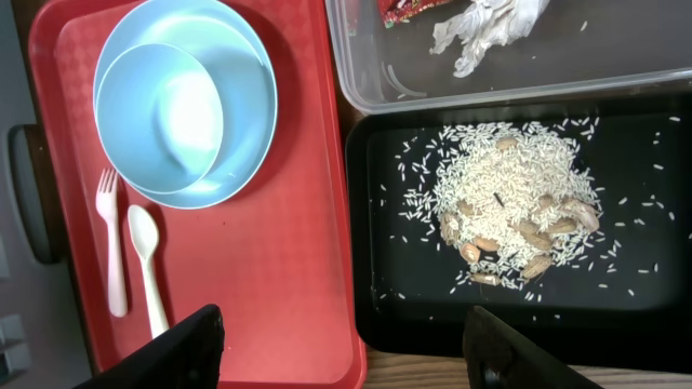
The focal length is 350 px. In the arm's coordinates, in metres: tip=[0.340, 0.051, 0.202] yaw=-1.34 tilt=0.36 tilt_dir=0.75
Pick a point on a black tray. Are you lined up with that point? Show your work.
Black tray: pixel (616, 330)
Where the gripper would land: (389, 207)
Offset right in the picture ≈ 0.179 m
Offset up in the picture ≈ -0.091 m
Picture right, in the arm's axes = (cos(yaw), sin(yaw)) = (cos(-1.34), sin(-1.34)) = (0.229, -0.973)
Picture up, in the arm's axes = (-sin(yaw), cos(yaw)) = (0.973, 0.229)
Move = offset right × picture right + offset up × picture up = 0.179 × (0.229, -0.973) + (-0.091) × (0.973, 0.229) = (-0.048, -0.195) m
Goal = tip + move = (0.340, 0.051) + (-0.048, -0.195) = (0.292, -0.144) m
Distance to move = √((-0.048)² + (-0.195)²) = 0.201 m
Lined up (within 0.02 m)? 0.201 ≥ 0.02, so no
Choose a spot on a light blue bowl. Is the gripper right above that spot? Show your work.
Light blue bowl: pixel (159, 112)
Where the gripper would land: (389, 207)
Offset right in the picture ≈ -0.217 m
Offset up in the picture ≈ 0.082 m
Picture right, in the arm's axes = (cos(yaw), sin(yaw)) = (cos(-1.34), sin(-1.34)) = (0.229, -0.973)
Picture up, in the arm's axes = (-sin(yaw), cos(yaw)) = (0.973, 0.229)
Move = offset right × picture right + offset up × picture up = -0.217 × (0.229, -0.973) + 0.082 × (0.973, 0.229) = (0.030, 0.230) m
Goal = tip + move = (0.340, 0.051) + (0.030, 0.230) = (0.370, 0.281) m
Distance to move = √(0.030² + 0.230²) = 0.232 m
Lined up (within 0.02 m)? 0.232 ≥ 0.02, so no
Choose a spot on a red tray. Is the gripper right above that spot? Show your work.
Red tray: pixel (253, 257)
Where the gripper would land: (389, 207)
Offset right in the picture ≈ -0.128 m
Offset up in the picture ≈ -0.054 m
Picture right, in the arm's axes = (cos(yaw), sin(yaw)) = (cos(-1.34), sin(-1.34)) = (0.229, -0.973)
Picture up, in the arm's axes = (-sin(yaw), cos(yaw)) = (0.973, 0.229)
Move = offset right × picture right + offset up × picture up = -0.128 × (0.229, -0.973) + (-0.054) × (0.973, 0.229) = (-0.082, 0.112) m
Goal = tip + move = (0.340, 0.051) + (-0.082, 0.112) = (0.258, 0.163) m
Distance to move = √((-0.082)² + 0.112²) = 0.139 m
Lined up (within 0.02 m)? 0.139 ≥ 0.02, so no
